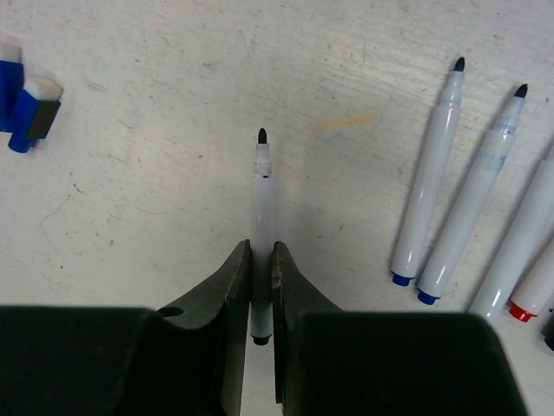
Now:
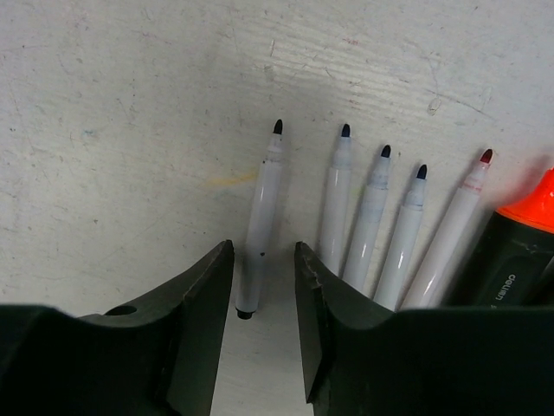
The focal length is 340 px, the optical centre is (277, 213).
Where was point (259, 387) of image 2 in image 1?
hidden
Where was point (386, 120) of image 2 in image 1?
[537, 59]
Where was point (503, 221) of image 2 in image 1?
out of view
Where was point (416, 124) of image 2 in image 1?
out of view
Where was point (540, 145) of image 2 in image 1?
out of view
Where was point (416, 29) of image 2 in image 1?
out of view
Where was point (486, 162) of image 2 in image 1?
out of view
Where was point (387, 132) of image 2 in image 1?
[536, 72]
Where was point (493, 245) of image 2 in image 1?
out of view
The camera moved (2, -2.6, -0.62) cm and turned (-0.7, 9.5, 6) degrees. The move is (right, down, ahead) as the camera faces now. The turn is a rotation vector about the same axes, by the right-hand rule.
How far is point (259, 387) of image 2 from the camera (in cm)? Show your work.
Match in image 1: hidden, so can't triangulate
Depth ≈ 17.4 cm
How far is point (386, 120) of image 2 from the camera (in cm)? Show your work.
Match in image 1: (537, 59)
Lens distortion: small
Corrected for the turn = (537, 59) rotated by (0.7, -9.5, -6) degrees = (443, 48)
Parallax in y = 48 - 120 = -72 px
Pixels from centre = 48 - 213 = -165 px
Depth = (focal length · move down - pixels from centre · move ahead) / parallax = (340 · (-2.6) - (-165) · (-0.62)) / (-72) = (-884 - 102.3) / (-72) = -986.3 / (-72) = 13.7 cm
